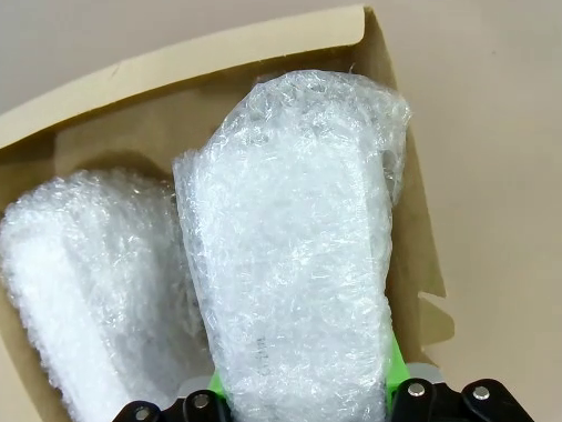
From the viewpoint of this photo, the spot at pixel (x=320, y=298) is 0.10 m away.
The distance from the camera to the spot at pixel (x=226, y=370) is 0.11 m.
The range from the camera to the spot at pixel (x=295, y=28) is 0.12 m.
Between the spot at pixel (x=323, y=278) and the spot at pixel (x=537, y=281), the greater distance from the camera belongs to the spot at pixel (x=537, y=281).
